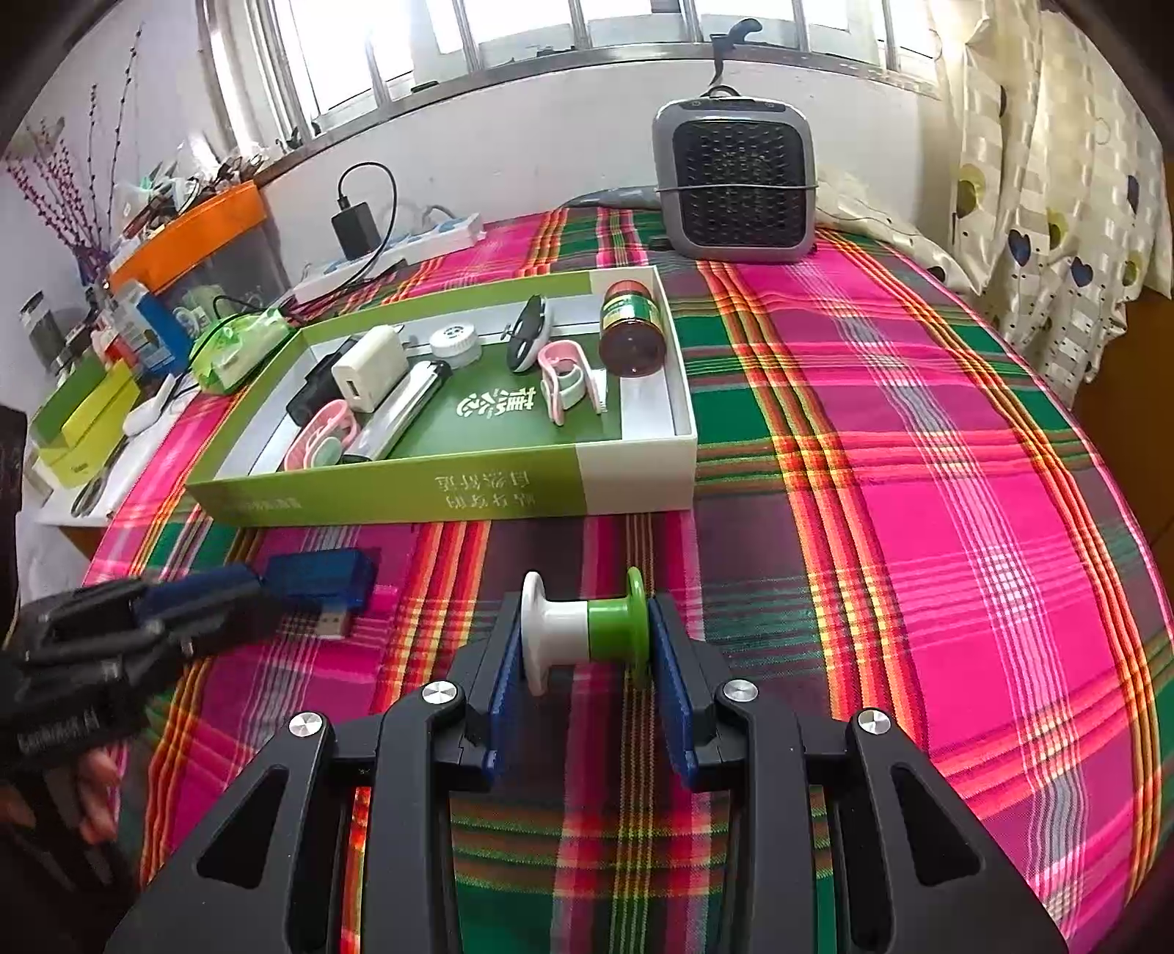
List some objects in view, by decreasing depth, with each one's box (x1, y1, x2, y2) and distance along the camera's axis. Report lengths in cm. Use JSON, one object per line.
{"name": "white power strip", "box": [291, 214, 485, 304], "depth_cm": 43.0}
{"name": "grey portable heater", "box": [653, 95, 816, 262], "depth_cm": 24.6}
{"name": "white round container", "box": [429, 324, 482, 370], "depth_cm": 23.0}
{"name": "white power adapter", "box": [332, 325, 408, 414], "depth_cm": 21.2}
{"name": "green and white box", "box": [186, 266, 697, 526], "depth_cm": 19.6}

